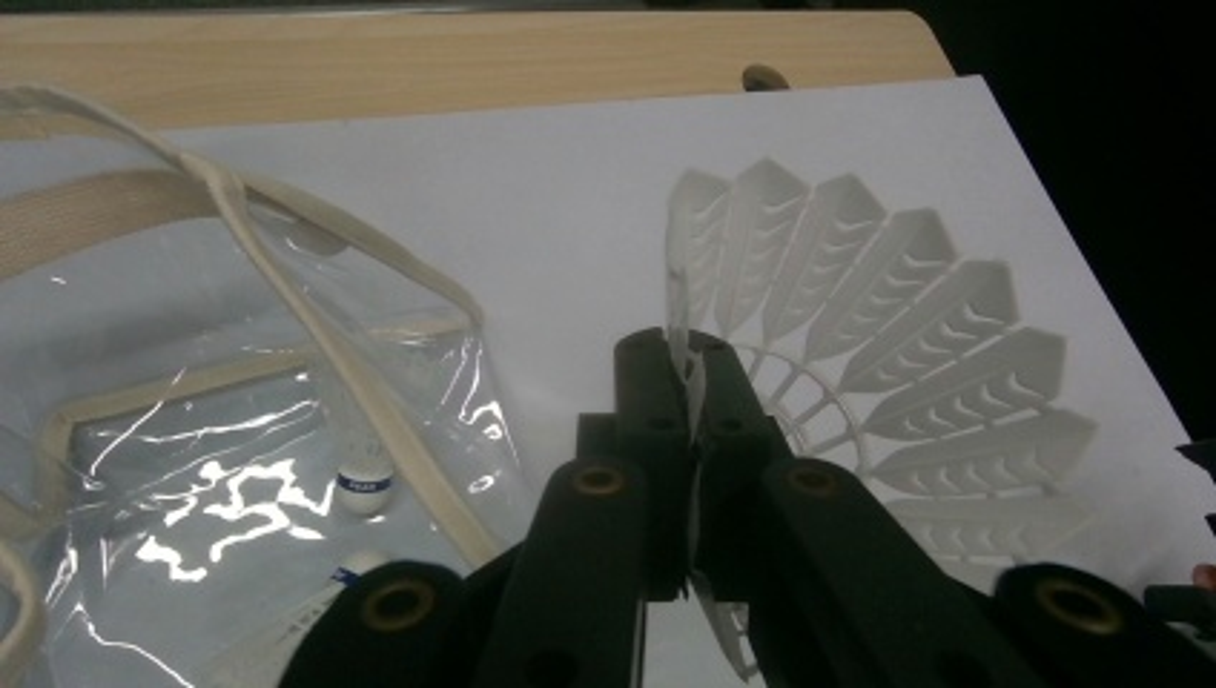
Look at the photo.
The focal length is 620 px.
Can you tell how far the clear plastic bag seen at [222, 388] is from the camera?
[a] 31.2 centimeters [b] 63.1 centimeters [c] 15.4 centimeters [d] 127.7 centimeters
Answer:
a
